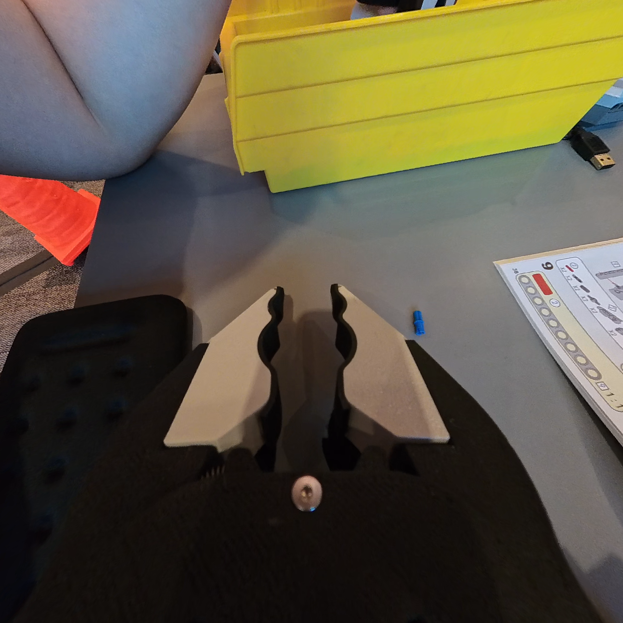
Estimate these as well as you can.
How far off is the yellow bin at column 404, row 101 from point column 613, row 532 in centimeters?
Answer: The real-world distance between point column 613, row 532 and the yellow bin at column 404, row 101 is approximately 25.6 centimetres.
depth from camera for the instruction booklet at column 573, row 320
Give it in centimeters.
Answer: The z-distance from the camera to the instruction booklet at column 573, row 320 is 16.2 centimetres.
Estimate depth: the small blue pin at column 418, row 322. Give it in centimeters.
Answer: The distance between the lens and the small blue pin at column 418, row 322 is 16.2 centimetres.
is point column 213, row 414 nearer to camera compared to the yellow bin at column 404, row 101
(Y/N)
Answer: Y
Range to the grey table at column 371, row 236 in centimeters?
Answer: The grey table at column 371, row 236 sits 20.0 centimetres from the camera.
